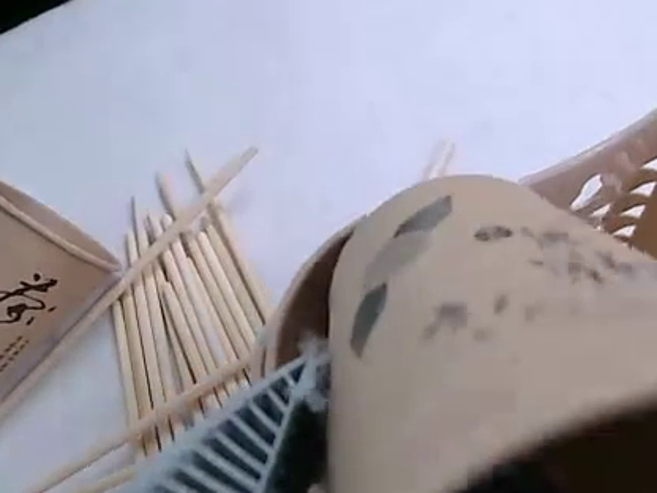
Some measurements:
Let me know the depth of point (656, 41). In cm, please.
roughly 33.5 cm
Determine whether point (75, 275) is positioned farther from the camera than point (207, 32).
no
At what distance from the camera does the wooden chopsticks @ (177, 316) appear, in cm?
roughly 32.3 cm
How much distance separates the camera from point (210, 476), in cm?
roughly 10.3 cm
